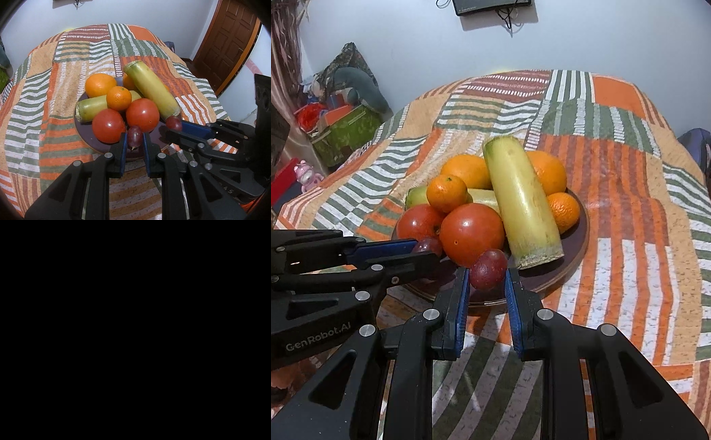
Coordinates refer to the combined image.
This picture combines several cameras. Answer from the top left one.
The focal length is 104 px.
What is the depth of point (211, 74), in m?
1.43
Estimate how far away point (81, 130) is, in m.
0.14
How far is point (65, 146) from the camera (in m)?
0.13
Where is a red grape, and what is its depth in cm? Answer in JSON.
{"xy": [134, 136], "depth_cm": 11.4}
